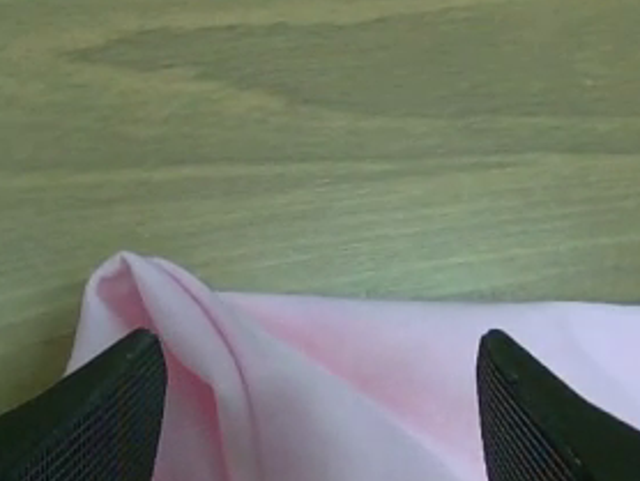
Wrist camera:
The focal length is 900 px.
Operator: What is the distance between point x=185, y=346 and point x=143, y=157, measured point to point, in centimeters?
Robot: Roughly 5.4 cm.
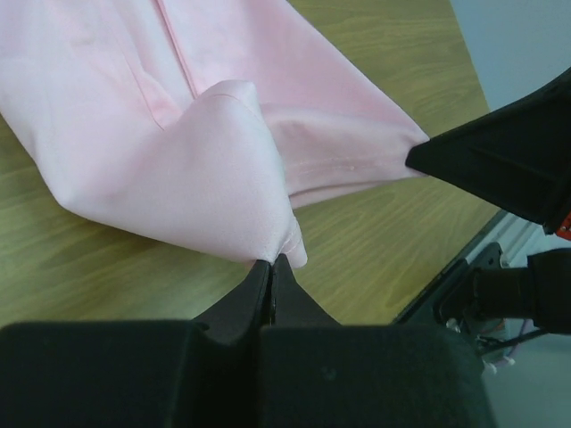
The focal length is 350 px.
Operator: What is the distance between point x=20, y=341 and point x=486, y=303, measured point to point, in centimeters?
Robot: Roughly 48.3 cm.
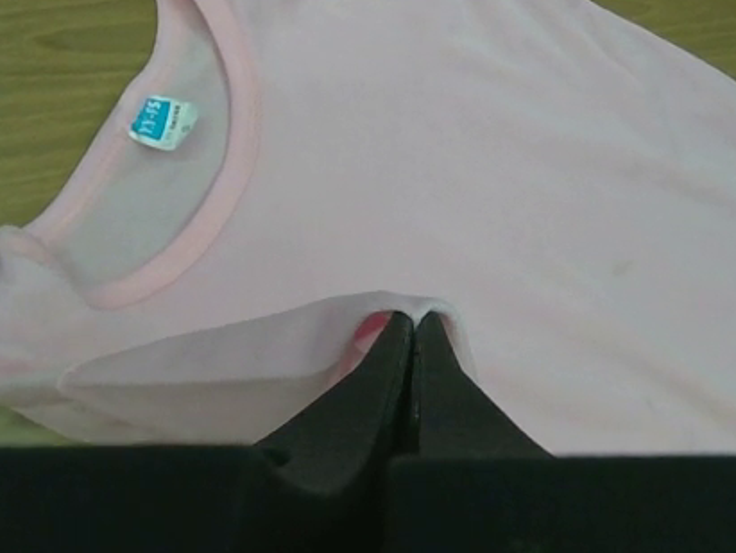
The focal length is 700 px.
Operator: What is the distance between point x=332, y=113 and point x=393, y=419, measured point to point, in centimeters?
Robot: Roughly 30.0 cm.
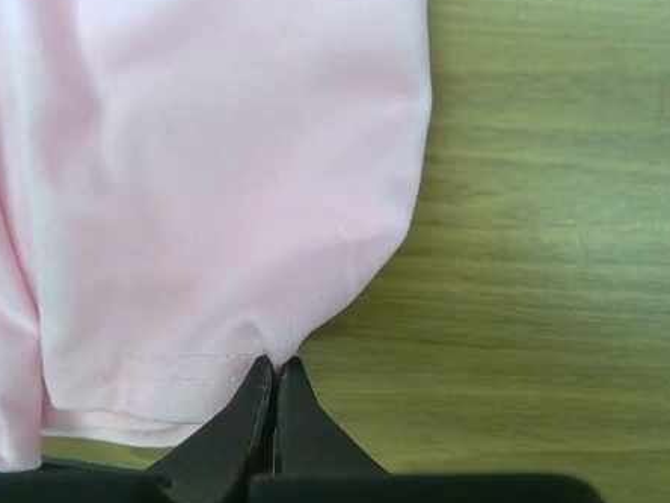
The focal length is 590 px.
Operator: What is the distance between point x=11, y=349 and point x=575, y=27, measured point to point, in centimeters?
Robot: Roughly 18.9 cm.
